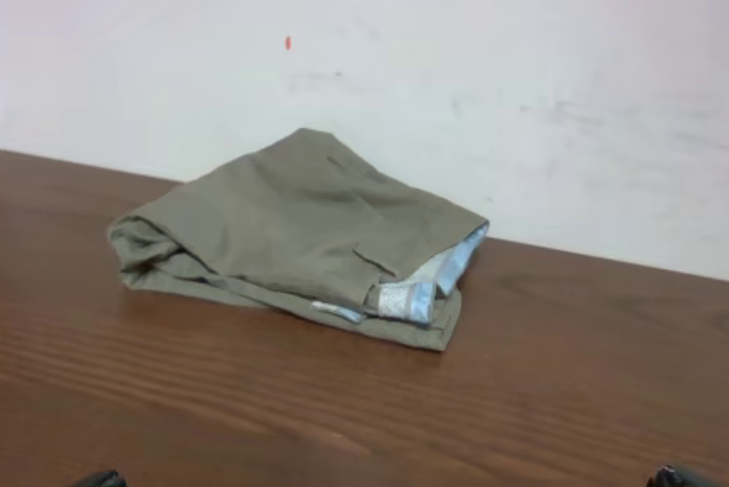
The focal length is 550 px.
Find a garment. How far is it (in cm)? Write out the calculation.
Position in the image: (293, 233)
Endpoints: (164, 197), (468, 260)
Apparent size = sqrt((468 - 164)**2 + (260 - 197)**2) = 310 px
True size ~ 26.1 cm
Depth = focal length * true size / apparent size = 550 * 26.1 / 310 = 46.3 cm
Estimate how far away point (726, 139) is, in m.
0.53
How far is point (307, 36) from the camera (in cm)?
53.4
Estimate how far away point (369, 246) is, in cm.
48.2
